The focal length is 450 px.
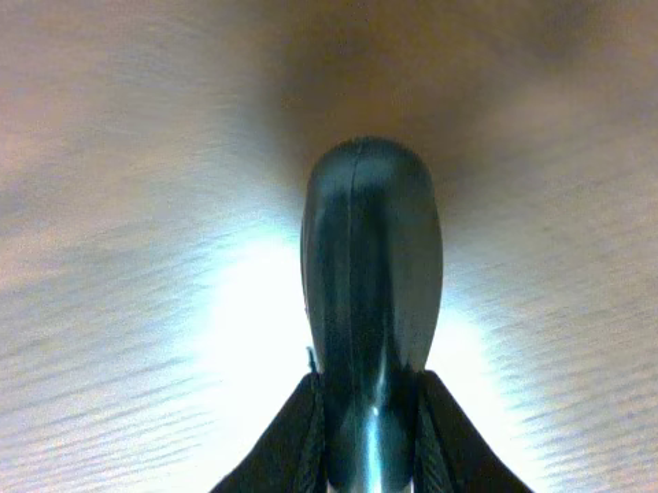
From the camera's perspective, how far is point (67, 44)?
9.4cm

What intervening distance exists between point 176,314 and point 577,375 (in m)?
0.11

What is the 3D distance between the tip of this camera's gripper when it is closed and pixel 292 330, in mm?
31

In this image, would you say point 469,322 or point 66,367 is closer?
point 469,322

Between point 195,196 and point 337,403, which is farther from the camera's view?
point 195,196

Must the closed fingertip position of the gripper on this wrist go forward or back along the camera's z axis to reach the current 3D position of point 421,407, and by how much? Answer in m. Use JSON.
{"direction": "back", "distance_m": 0.018}

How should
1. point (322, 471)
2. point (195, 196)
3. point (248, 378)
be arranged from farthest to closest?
point (248, 378) → point (195, 196) → point (322, 471)

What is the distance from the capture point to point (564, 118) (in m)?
0.09

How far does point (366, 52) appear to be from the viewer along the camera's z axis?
8.8cm

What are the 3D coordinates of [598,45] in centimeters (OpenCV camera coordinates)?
(5.3, -3.9, 8.2)

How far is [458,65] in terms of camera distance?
87 millimetres

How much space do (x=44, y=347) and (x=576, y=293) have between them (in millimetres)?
142

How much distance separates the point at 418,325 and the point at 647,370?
7.8cm

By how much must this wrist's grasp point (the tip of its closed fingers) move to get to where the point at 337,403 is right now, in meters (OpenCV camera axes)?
(-0.006, -0.008, -0.019)

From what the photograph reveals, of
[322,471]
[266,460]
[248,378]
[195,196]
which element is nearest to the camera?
[266,460]

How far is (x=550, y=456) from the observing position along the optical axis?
0.13 metres

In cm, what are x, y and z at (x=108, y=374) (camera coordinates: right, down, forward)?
(-6.2, 3.6, 13.0)

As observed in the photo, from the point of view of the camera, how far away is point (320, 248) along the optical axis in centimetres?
7.4

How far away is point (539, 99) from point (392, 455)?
75 mm

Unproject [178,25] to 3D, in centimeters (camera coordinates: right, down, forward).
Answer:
(-3.0, -4.4, 9.0)

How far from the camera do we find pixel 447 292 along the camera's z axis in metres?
0.11

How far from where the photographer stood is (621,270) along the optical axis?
10.1 cm

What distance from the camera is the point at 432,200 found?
3.22 inches

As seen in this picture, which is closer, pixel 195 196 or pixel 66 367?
pixel 195 196

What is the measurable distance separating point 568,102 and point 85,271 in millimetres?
120

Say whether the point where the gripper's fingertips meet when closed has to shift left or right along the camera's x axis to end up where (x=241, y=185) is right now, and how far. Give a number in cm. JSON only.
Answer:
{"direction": "left", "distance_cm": 2.7}

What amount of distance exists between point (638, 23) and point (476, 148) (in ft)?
0.12
